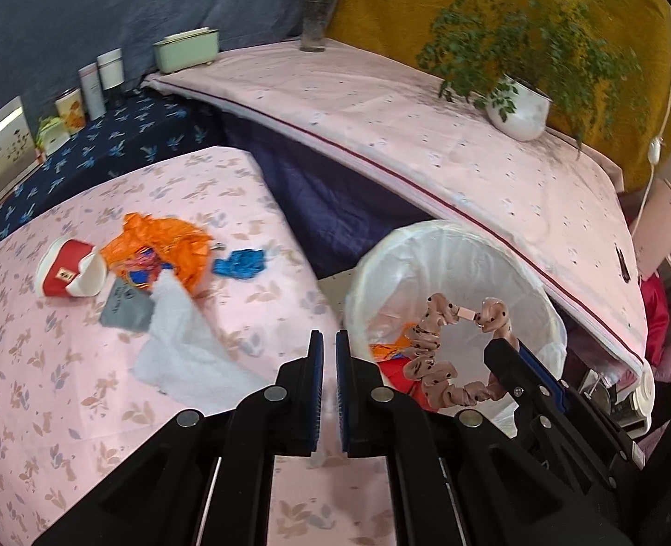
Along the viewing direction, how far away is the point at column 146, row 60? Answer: 57.7 cm.
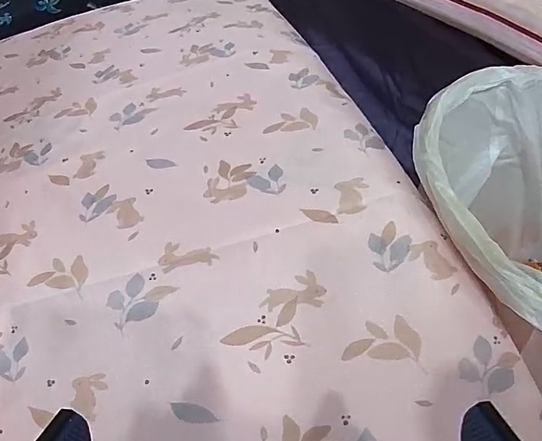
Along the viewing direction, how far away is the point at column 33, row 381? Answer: 19.0 cm.
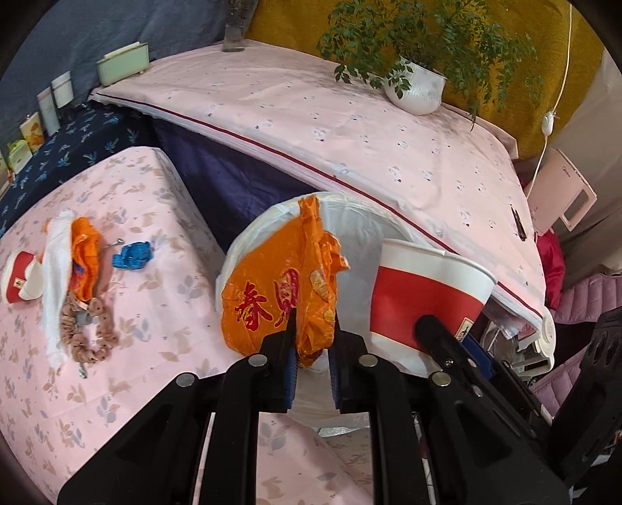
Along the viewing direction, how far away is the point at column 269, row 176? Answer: 56.6 cm.
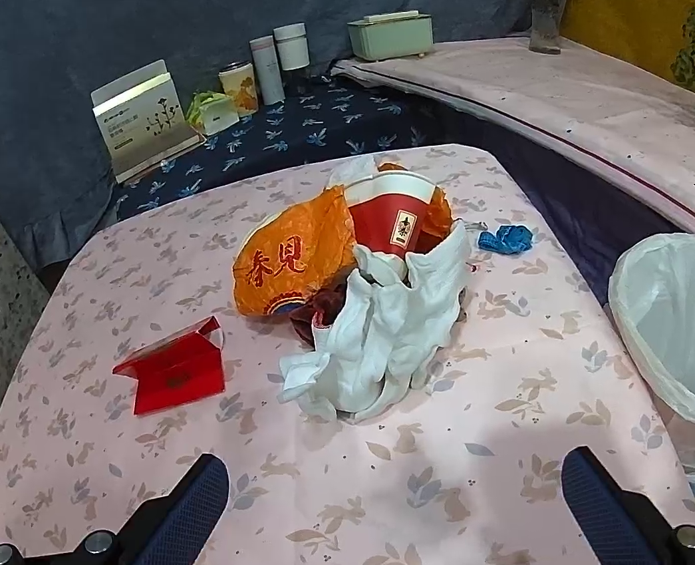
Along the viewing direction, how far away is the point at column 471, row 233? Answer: 40.9 cm.
